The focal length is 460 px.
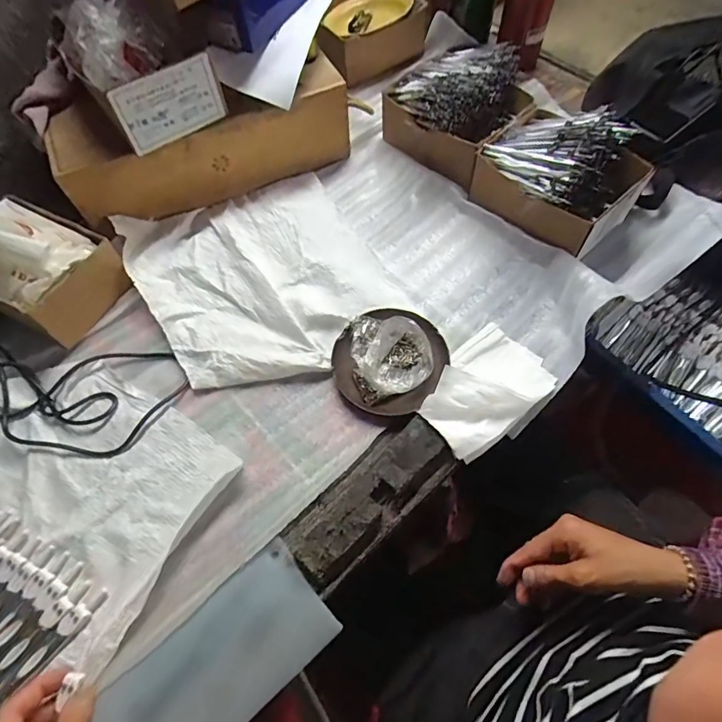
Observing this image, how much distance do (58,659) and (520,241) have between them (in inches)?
23.40

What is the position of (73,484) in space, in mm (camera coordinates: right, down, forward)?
(-272, 117, 438)

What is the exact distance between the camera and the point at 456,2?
2.062 ft

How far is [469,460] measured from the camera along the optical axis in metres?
0.431

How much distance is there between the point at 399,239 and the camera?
556 mm

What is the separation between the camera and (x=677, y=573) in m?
0.364

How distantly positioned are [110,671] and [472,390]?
1.243ft

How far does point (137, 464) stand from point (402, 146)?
1.625 ft

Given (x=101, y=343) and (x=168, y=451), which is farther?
(x=101, y=343)

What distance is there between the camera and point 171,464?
17.52 inches

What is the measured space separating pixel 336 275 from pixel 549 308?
23.9 centimetres

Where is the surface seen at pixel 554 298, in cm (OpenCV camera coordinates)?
(21.0, -6.8, 50.3)

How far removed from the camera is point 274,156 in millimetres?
571

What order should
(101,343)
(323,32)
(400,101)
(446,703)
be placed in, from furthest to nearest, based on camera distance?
(323,32) > (400,101) > (101,343) > (446,703)

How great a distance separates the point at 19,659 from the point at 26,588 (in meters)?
0.053

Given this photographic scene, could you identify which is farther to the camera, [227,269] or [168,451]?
[227,269]

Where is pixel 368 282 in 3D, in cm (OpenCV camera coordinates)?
(0.8, -8.9, 52.5)

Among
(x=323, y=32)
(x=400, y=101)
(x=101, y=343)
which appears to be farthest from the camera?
(x=323, y=32)

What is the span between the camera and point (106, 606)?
38.7 cm

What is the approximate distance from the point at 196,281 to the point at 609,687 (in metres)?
0.534

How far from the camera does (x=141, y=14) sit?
0.469 metres

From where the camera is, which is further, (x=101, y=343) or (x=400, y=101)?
(x=400, y=101)

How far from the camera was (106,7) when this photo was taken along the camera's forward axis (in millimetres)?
447
